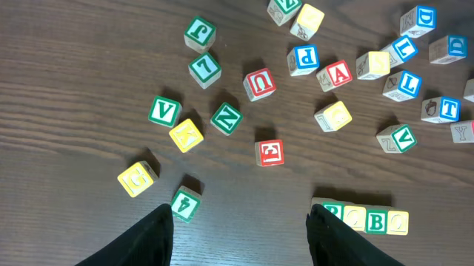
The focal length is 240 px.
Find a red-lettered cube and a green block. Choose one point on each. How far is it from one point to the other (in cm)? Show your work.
Red-lettered cube: pixel (259, 83), depth ~ 29.9 cm
Green block: pixel (227, 117), depth ~ 29.1 cm
Gap across the image ~ 5.8 cm
Depth gap = 29.9 - 29.1 = 0.8 cm
Straight-line distance = sqrt(gap across the image**2 + depth gap**2) = sqrt(5.8**2 + 0.8**2) = 5.9 cm
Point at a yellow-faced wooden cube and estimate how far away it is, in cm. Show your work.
Position in the image: (138, 176)
Edges: (124, 188), (150, 168)
Size in pixels = sqrt((150 - 124)**2 + (188 - 168)**2) = 33 px
Actual size ~ 3.6 cm
Depth = focal length * actual size / size in pixels = 240 * 3.6 / 33 = 26.2 cm
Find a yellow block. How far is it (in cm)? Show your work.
Position in the image: (185, 134)
Edges: (175, 143), (196, 128)
Size in pixels = sqrt((196 - 175)**2 + (143 - 128)**2) = 26 px
Actual size ~ 3.0 cm
Depth = focal length * actual size / size in pixels = 240 * 3.0 / 26 = 27.7 cm
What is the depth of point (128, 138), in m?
0.305
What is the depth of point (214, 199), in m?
0.313
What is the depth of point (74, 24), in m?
0.307
